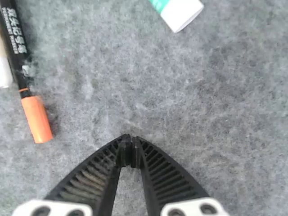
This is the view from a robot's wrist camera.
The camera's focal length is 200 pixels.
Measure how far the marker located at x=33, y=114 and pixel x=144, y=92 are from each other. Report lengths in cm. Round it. 6 centimeters or so.
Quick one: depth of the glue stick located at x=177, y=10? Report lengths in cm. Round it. Roughly 11 centimeters.
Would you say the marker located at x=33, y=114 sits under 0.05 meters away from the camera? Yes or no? No.
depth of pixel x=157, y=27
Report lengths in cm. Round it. I'd say 13 centimeters.
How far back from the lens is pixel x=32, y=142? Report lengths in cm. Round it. Around 12 centimeters.
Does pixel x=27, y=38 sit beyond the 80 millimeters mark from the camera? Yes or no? Yes.
